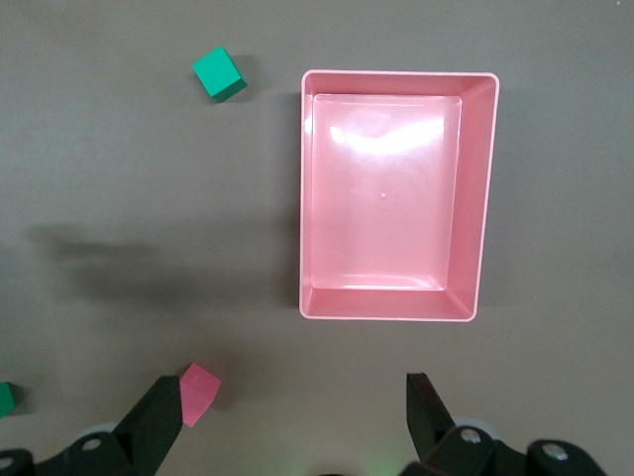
Let me check the distance from pixel (x=401, y=362) to the pink bin located at (x=396, y=312). Answer in cm. Leave out the unit.

14.8

Let me check the distance from pixel (x=589, y=359) to pixel (x=63, y=445). Answer in cm. Leave out the unit.

93.1

Let me check the distance from pixel (x=184, y=165) to pixel (x=345, y=208). Answer in cm. Leave out the unit.

25.5

Let me check the distance from pixel (x=122, y=212) to pixel (x=255, y=301). Answer in cm. Leave out the unit.

25.2

